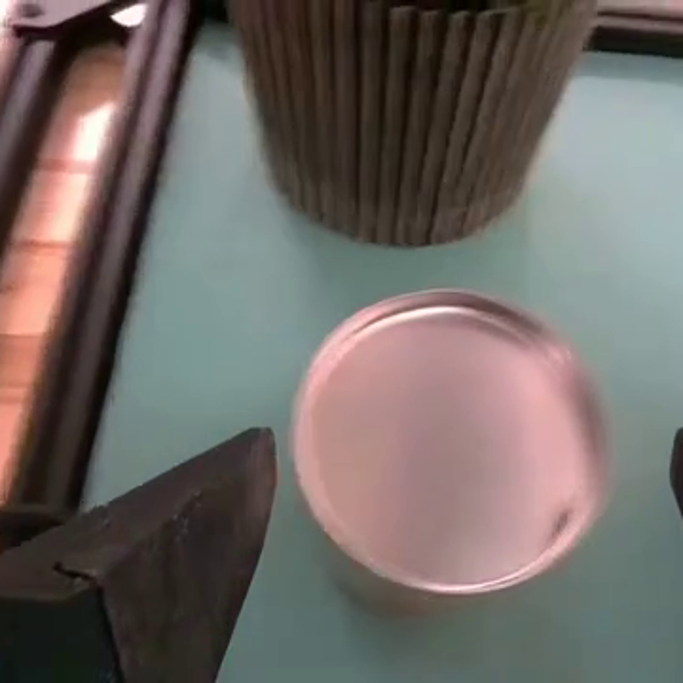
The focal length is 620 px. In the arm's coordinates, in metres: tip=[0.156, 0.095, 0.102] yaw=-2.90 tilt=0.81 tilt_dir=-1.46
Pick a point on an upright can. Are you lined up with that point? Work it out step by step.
Upright can: pixel (444, 441)
Spot straight below the gripper: (453, 485)
Gap right in the picture: about -0.002 m
Gap up in the picture: about 0.010 m
Picture right, in the arm's axes = (cos(yaw), sin(yaw)) = (cos(-2.90), sin(-2.90)) = (-0.971, -0.239)
Picture up, in the arm's axes = (-sin(yaw), cos(yaw)) = (0.239, -0.971)
Move = gap right * picture right + gap up * picture up = -0.002 * (-0.971, -0.239) + 0.010 * (0.239, -0.971) = (0.004, -0.009) m
Target = tip + move = (0.156, 0.095) + (0.004, -0.009) = (0.160, 0.086) m
Distance to move = sqrt(0.004^2 + (-0.009)^2) = 0.010 m
Lined up (within 0.02 m)? 0.010 < 0.02, so yes
